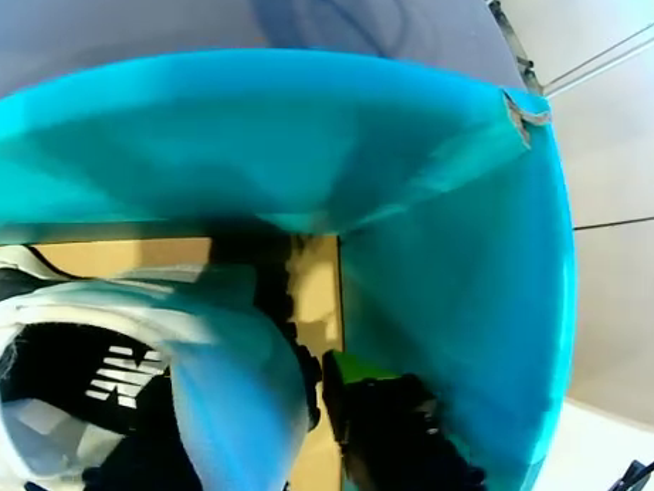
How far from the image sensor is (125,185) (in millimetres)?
59

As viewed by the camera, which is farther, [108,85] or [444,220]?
[444,220]

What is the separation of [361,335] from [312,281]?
0.042 m

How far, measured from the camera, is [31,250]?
4.67 inches

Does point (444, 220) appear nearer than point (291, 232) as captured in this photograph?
Yes

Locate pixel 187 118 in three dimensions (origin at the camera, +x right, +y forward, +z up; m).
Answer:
(-0.021, 0.039, 0.019)

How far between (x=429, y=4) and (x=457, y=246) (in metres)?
0.289

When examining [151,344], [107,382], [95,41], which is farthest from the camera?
[95,41]

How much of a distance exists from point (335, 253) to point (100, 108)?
147 mm

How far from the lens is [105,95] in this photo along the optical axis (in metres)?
0.030

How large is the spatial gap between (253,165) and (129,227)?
8.5 centimetres

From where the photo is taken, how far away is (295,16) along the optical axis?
181mm

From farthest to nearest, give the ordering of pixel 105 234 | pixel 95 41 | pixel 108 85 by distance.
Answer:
pixel 95 41 → pixel 105 234 → pixel 108 85

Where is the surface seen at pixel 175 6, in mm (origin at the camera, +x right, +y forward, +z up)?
(-112, 158, 191)

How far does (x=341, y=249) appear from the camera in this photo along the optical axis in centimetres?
16.9

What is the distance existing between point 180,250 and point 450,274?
0.134m

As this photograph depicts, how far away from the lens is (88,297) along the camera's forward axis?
0.070 metres

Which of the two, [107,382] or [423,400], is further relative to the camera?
[107,382]

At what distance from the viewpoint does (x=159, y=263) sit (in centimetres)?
14.6

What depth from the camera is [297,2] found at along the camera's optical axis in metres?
0.182

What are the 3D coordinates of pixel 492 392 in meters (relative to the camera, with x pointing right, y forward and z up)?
(0.039, 0.055, -0.033)

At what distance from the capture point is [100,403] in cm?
9.3

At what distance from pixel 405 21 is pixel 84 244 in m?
0.301
